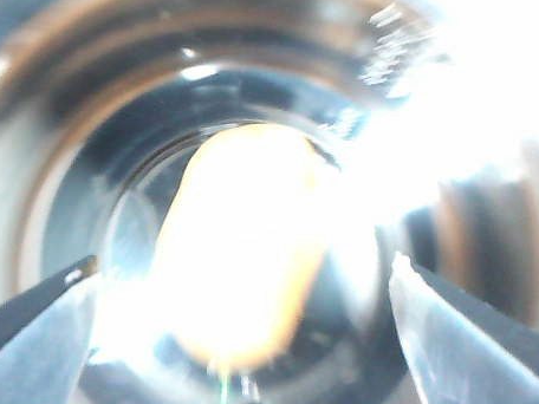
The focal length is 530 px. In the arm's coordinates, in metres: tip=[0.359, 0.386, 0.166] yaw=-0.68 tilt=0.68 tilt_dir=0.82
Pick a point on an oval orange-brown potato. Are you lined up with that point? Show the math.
Oval orange-brown potato: at (238, 238)
Where the gripper would land if lowered straight down: (237, 287)
Gap right in the image ≈ 0.000 m
Gap up in the image ≈ 0.016 m
Image right, in the arm's axes = (cos(yaw), sin(yaw)) = (cos(-0.68), sin(-0.68)) = (0.778, -0.629)
Image up, in the arm's axes = (-sin(yaw), cos(yaw)) = (0.629, 0.778)
Move = gap right * image right + gap up * image up = 0.000 * (0.778, -0.629) + 0.016 * (0.629, 0.778) = (0.010, 0.012) m
Target = tip + move = (0.359, 0.386) + (0.010, 0.012) = (0.369, 0.398) m
Distance to move = sqrt(0.010^2 + 0.012^2) = 0.016 m
Lined up (within 0.02 m)? 0.016 < 0.02, so yes
